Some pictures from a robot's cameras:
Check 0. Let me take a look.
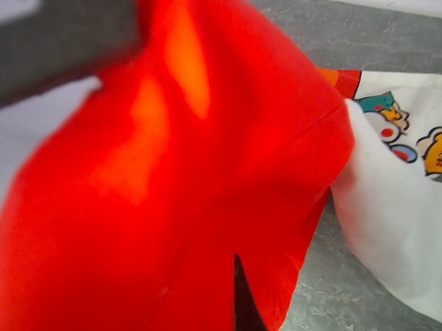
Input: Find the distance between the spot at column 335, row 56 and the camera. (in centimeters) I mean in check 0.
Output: 36.5 centimeters or so.
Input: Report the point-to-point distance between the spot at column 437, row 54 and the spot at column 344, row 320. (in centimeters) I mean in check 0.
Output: approx 43.3 centimeters
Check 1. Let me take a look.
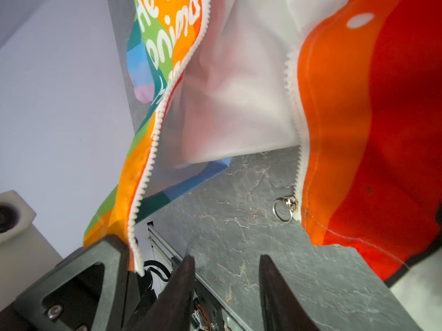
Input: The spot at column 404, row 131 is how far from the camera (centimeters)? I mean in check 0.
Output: About 27.1 centimeters from the camera.
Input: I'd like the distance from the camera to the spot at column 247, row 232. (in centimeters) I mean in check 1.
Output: I'd estimate 21.6 centimeters.
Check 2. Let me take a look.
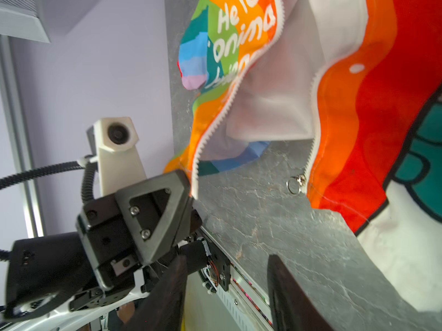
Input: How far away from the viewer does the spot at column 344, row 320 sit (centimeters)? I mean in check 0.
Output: 24.2 centimeters, roughly.
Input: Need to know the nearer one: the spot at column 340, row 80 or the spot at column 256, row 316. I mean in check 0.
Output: Should be the spot at column 256, row 316.
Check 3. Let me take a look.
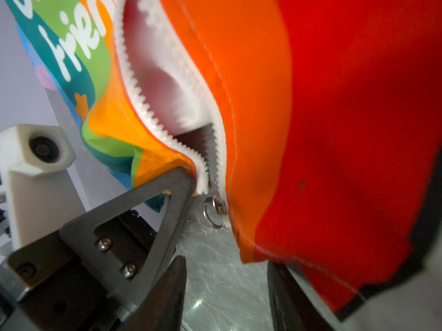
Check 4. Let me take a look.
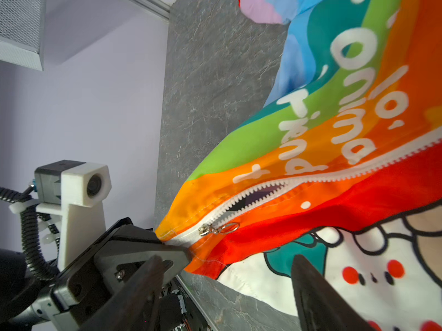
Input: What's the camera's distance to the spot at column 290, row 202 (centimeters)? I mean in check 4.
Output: Its depth is about 16.1 centimeters.
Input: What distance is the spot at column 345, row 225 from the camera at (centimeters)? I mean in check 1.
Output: Close to 10.7 centimeters.
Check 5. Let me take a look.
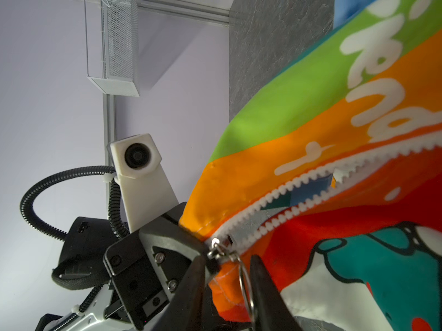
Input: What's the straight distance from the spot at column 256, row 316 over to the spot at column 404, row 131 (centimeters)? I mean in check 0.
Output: Roughly 35.2 centimeters.
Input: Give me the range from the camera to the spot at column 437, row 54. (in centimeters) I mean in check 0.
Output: 30.4 centimeters.
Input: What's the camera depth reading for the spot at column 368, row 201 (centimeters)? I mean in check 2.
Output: The camera is 14.0 centimeters from the spot at column 368, row 201.
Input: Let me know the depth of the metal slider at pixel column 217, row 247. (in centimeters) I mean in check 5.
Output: I'd estimate 9.8 centimeters.
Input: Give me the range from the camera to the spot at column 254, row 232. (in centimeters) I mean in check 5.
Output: The depth is 9.1 centimeters.
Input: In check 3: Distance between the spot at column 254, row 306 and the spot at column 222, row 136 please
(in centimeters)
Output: 11.6 centimeters
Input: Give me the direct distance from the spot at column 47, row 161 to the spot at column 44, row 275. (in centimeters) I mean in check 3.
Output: 7.3 centimeters
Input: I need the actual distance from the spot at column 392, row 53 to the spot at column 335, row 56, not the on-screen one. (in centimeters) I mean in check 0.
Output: Straight line: 9.3 centimeters.
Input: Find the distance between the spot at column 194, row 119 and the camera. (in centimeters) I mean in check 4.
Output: 43.7 centimeters or so.
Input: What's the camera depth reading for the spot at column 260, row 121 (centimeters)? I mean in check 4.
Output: Roughly 12.3 centimeters.
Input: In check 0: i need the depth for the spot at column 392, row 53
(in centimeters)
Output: It's 33.0 centimeters away.
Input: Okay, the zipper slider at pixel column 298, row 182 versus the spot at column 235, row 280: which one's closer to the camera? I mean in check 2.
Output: Closer: the zipper slider at pixel column 298, row 182
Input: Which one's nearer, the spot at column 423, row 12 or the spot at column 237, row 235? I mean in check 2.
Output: The spot at column 423, row 12 is the nearer one.
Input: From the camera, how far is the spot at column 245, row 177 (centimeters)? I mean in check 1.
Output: 19.8 centimeters or so.
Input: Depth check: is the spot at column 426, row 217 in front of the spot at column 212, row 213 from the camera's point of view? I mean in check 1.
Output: Yes.
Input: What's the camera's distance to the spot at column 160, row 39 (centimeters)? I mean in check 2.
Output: About 62.4 centimeters.
